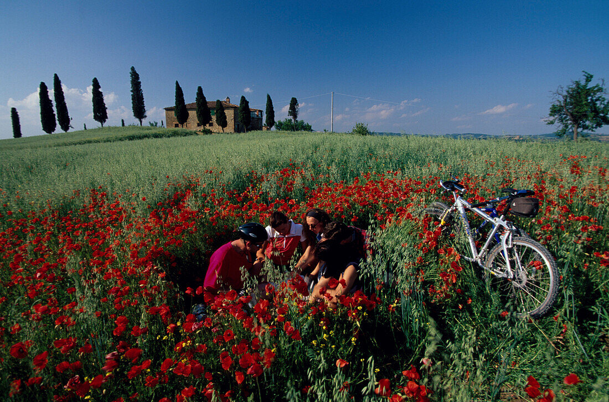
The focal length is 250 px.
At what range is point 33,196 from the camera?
5367 mm

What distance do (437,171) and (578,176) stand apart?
2382 millimetres

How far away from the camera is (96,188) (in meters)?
6.21

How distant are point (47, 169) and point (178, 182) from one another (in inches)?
292

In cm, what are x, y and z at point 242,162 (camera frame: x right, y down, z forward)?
(-182, -113, 750)

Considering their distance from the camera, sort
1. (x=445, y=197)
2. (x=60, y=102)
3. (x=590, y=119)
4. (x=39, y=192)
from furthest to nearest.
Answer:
(x=60, y=102), (x=590, y=119), (x=39, y=192), (x=445, y=197)

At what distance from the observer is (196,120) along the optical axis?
48031mm

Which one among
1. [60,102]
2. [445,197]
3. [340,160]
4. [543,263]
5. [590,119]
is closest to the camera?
[543,263]

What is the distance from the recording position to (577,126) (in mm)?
20391

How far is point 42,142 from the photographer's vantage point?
78.7ft

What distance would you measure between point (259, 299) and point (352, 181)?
4.63 metres

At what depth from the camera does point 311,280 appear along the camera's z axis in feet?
9.57

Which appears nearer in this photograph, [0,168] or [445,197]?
[445,197]

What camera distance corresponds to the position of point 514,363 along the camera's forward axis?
1.87 metres

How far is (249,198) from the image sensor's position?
5.46 m

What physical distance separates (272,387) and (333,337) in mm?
493

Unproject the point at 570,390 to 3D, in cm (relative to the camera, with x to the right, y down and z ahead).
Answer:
(156, 111, 149)

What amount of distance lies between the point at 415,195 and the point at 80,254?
13.6 feet

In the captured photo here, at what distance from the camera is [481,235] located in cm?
321

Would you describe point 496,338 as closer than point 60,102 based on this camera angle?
Yes

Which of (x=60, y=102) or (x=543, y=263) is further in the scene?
(x=60, y=102)

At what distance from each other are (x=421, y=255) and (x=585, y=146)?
1116 cm

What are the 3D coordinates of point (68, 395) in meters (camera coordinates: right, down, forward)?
(-1.25, 1.03, 1.34)
